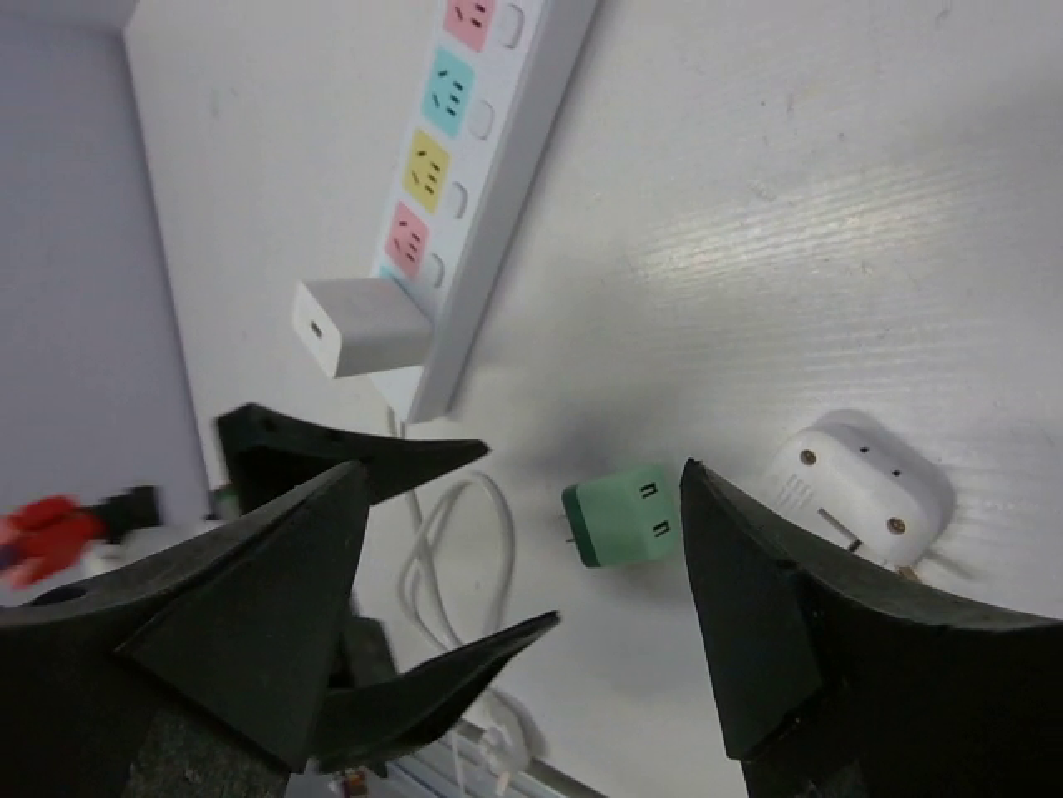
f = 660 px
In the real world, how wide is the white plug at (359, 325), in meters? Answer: About 0.069 m.
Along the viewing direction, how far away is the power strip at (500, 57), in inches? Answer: About 11.5 in.
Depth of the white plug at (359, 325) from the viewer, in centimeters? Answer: About 33.7 cm.
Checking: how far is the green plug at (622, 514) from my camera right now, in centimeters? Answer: About 29.0 cm.
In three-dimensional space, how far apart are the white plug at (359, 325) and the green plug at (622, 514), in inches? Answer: About 6.5 in.
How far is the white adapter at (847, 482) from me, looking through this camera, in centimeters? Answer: About 22.6 cm.
